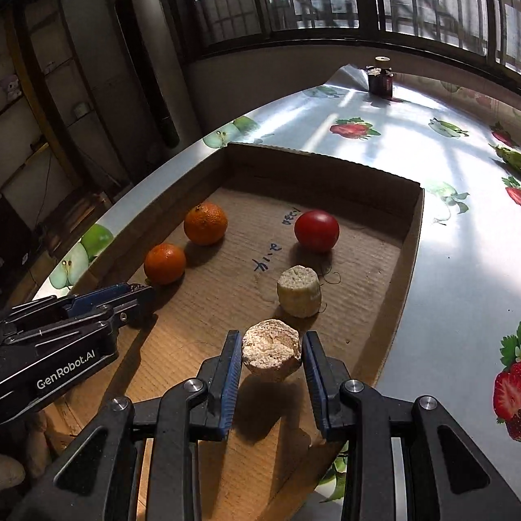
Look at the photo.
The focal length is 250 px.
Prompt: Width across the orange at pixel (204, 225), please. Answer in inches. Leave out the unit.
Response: 1.4

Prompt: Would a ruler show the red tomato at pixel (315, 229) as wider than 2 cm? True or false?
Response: true

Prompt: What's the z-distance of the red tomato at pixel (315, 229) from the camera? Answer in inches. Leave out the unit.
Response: 6.5

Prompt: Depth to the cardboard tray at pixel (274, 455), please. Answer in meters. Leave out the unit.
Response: 0.108

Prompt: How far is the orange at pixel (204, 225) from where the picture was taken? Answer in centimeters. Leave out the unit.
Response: 18.4

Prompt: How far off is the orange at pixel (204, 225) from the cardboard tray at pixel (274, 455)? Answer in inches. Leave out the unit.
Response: 6.4

